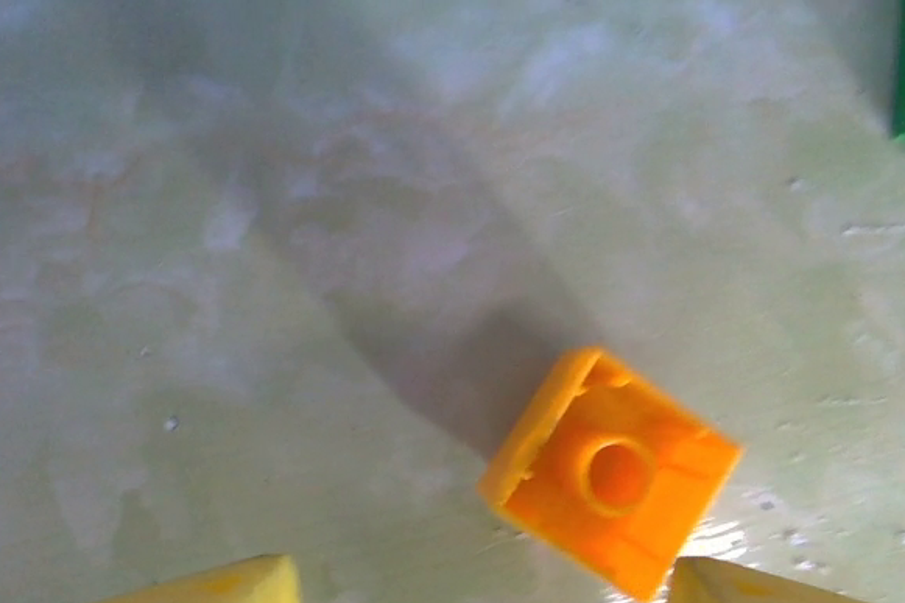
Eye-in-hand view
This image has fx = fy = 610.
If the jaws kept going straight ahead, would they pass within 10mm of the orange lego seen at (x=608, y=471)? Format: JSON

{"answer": false}

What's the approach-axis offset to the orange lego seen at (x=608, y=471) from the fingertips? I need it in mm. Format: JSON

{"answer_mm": 18}

